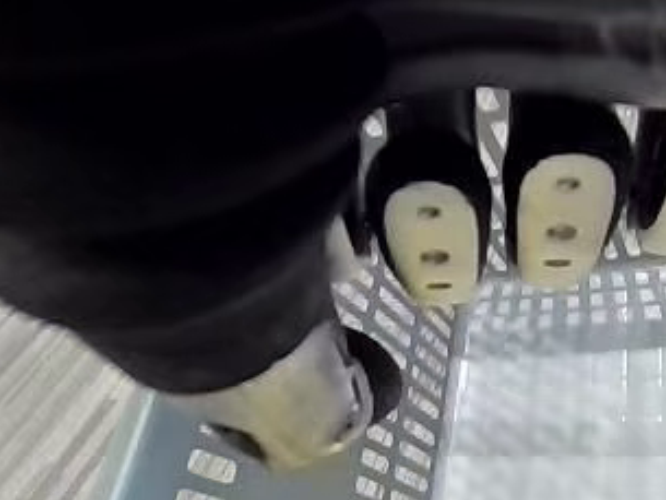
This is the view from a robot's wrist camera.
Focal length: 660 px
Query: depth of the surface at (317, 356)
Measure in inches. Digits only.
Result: 3.4
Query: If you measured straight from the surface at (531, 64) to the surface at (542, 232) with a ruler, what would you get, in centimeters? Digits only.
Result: 3.3
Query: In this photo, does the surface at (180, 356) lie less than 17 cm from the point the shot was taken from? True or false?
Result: True.
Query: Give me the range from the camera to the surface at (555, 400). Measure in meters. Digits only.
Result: 0.385
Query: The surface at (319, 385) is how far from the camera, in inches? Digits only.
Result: 3.6
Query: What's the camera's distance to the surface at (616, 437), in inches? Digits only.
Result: 14.0
